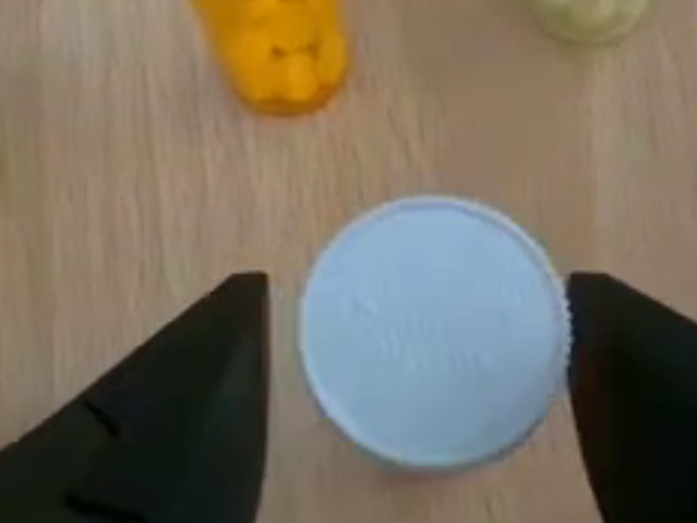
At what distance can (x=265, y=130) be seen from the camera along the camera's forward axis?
6.66 inches

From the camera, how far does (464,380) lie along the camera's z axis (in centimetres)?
9.6

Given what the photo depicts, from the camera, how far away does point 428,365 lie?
9.7 cm

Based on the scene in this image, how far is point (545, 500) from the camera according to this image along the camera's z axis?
14.9 cm

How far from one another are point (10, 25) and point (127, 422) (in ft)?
0.422

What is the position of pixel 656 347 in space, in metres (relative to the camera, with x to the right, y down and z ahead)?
(0.027, 0.007, 0.088)

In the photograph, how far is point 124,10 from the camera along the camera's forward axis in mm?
178

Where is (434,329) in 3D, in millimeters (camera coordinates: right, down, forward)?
(8, 6, 98)

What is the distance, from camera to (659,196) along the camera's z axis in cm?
16.2

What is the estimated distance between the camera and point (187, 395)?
0.251 ft

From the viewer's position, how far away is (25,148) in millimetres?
172

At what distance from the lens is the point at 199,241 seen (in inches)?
6.48

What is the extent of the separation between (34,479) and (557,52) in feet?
0.425

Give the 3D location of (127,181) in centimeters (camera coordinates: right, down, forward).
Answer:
(-3.8, -1.4, 16.9)

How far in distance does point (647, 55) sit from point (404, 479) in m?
0.083

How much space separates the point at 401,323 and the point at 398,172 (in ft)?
0.232

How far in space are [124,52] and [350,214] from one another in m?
0.052
